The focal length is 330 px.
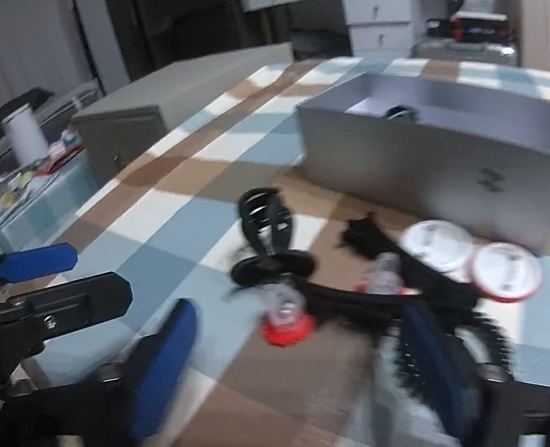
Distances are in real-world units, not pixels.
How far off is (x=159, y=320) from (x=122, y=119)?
18.00 inches

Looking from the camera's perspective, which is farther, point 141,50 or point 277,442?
point 141,50

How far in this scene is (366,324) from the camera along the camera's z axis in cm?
15.0

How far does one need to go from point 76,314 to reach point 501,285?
192 millimetres

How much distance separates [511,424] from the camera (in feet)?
0.16

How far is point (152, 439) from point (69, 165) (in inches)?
35.23

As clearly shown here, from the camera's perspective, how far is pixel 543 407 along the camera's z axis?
0.05 meters

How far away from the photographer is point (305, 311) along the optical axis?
163mm

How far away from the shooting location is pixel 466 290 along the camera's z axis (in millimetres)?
137

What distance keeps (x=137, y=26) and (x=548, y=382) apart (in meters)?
2.90

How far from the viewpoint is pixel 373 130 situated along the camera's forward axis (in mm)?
191

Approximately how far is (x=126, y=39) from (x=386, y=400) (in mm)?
3006

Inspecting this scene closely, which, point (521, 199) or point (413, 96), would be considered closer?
point (521, 199)

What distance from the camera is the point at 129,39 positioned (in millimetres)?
2285

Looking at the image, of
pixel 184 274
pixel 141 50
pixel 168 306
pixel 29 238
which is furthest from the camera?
pixel 141 50

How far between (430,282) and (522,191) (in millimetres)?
70

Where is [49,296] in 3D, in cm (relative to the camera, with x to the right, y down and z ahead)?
(-8.3, 2.7, 10.0)

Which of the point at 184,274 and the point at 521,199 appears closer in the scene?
the point at 521,199

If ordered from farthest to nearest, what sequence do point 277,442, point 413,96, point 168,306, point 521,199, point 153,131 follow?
point 153,131 → point 413,96 → point 168,306 → point 521,199 → point 277,442

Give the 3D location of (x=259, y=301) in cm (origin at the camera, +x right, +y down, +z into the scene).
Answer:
(-0.9, 4.3, 18.0)

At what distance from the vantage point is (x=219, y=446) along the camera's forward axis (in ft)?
0.39

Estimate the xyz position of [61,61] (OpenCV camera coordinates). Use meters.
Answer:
(-2.159, -1.568, 2.542)

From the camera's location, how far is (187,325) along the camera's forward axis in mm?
108
